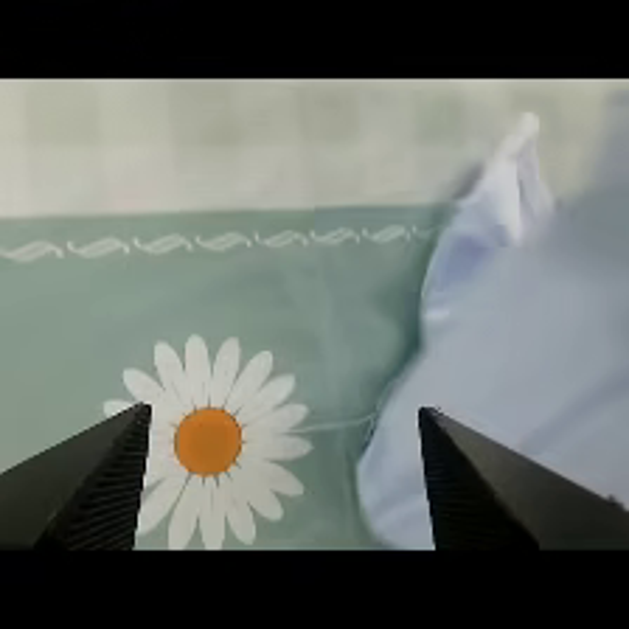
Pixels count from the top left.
Distance of the spot at column 568, row 374 from camera < 900 mm?
A: No B: Yes
-> B
Distance of the spot at column 304, row 102 from camera < 290 mm?
A: No B: Yes
-> A
Distance of the spot at column 301, row 158 from camera < 200 mm?
A: No B: Yes
-> A
Distance of the spot at column 116, row 195 from camera < 200 mm?
A: No B: Yes
-> A
